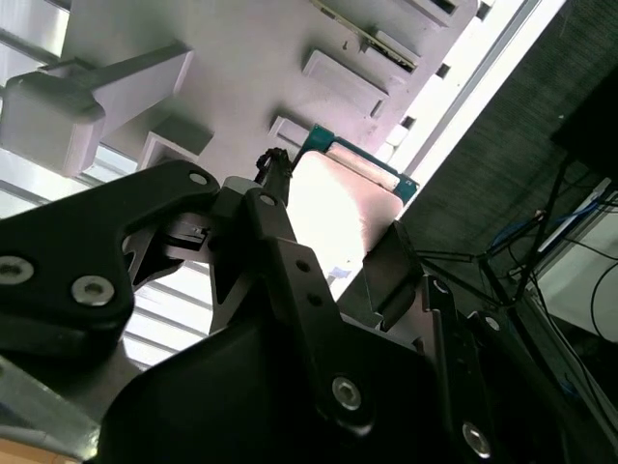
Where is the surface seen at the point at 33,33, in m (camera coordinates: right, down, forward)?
(-0.182, -0.130, 0.251)

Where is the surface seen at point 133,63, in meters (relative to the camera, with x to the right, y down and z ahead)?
(-0.086, -0.082, 0.188)

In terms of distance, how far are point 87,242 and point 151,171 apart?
0.108 ft

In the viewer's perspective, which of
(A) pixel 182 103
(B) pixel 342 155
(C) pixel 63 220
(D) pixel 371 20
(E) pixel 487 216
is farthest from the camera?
(E) pixel 487 216

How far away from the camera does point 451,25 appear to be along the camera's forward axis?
0.21 m

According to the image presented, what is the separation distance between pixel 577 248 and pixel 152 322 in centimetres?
124.5

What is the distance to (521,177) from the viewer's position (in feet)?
3.87

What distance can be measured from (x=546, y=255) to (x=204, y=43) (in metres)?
1.28

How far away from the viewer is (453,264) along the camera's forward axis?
130.2cm

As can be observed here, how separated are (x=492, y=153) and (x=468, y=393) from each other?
1211 mm

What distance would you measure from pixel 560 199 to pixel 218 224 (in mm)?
1376

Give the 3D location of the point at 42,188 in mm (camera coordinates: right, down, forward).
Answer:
(-219, -33, 311)

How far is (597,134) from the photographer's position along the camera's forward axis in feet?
3.43

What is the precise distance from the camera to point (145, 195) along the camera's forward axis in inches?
3.54

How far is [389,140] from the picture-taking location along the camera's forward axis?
0.28 meters

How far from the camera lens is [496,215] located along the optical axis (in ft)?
4.11

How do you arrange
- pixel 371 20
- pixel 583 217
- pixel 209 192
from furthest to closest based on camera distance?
1. pixel 583 217
2. pixel 371 20
3. pixel 209 192

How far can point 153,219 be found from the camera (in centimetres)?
8.7

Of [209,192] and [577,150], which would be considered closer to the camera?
[209,192]

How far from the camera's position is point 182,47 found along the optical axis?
9.57 inches

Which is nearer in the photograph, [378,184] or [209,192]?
[209,192]

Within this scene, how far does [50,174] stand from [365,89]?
255 mm

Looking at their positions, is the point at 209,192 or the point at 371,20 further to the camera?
the point at 371,20
